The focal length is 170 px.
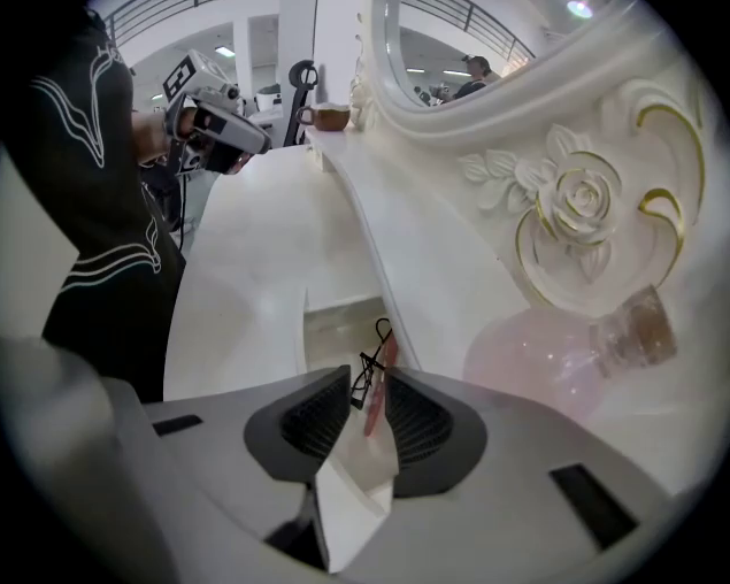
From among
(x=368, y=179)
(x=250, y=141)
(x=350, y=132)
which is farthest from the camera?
(x=350, y=132)

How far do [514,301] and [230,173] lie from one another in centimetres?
39.1

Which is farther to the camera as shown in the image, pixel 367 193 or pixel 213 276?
pixel 213 276

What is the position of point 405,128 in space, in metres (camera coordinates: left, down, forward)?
(-0.061, -0.247, 0.198)

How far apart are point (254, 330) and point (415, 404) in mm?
195

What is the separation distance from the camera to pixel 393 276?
0.134 m

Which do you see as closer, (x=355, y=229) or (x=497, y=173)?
(x=497, y=173)

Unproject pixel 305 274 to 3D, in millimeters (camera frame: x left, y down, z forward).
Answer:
(84, -25, 235)

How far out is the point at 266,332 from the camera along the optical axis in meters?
0.190

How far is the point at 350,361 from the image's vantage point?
180 mm

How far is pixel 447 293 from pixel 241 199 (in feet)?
1.466

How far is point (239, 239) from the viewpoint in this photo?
0.257m

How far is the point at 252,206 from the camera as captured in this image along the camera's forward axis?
0.306 metres

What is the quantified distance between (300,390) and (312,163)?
0.552m

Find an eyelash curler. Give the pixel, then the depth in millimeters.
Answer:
[376,366], 179 millimeters

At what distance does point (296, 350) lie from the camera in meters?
0.185

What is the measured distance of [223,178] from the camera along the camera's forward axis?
1.215 feet

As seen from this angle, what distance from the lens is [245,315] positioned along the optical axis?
7.75 inches
